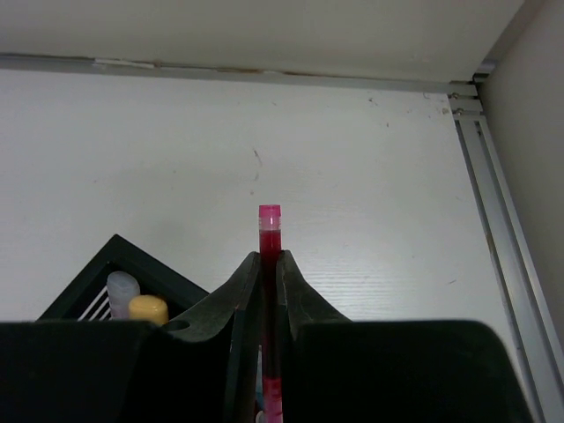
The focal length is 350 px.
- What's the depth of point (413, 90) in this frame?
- Around 48.3 centimetres.
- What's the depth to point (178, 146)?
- It's 41.2 centimetres away.
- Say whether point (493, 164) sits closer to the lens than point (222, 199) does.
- no
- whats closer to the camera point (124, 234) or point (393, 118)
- The closer one is point (124, 234).
